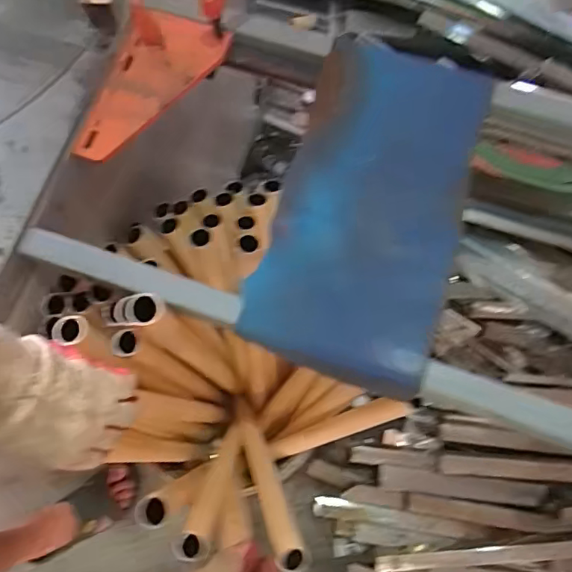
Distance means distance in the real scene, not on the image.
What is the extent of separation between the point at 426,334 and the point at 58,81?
430mm

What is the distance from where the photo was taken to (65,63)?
21.67 inches

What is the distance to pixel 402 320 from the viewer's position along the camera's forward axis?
0.462 m

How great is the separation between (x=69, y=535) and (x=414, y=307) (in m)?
0.892

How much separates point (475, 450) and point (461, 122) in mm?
664

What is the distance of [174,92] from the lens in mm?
539

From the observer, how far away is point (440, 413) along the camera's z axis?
107.5 centimetres

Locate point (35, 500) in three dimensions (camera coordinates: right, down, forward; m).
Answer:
(-0.478, 0.410, 1.035)

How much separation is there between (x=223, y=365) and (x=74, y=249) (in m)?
0.336

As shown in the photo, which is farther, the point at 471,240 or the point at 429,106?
the point at 471,240

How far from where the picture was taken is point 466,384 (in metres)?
0.445

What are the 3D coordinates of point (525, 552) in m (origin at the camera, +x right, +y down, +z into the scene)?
(0.398, 0.444, 0.902)

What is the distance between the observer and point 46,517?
101.0cm

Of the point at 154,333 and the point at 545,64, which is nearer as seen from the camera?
the point at 154,333

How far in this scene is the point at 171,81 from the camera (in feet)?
1.763

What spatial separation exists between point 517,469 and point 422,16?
2.941 feet

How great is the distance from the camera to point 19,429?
0.394m

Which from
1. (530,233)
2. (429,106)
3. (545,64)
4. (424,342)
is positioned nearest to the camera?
(424,342)

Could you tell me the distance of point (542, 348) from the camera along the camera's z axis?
978 millimetres

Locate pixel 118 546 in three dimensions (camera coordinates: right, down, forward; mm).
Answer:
(-340, 528, 1098)

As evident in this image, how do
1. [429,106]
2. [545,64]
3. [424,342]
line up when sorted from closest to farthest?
1. [424,342]
2. [429,106]
3. [545,64]

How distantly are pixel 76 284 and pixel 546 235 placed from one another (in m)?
0.779
